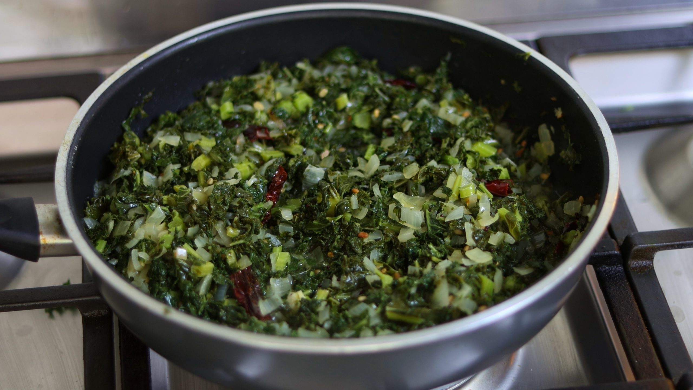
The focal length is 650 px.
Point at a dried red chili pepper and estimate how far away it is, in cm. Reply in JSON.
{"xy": [275, 189], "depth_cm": 31.6}
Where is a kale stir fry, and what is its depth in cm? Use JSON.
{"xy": [333, 203], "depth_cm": 30.1}
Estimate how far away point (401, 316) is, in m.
0.26
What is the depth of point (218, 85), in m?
0.36
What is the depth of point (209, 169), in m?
0.32
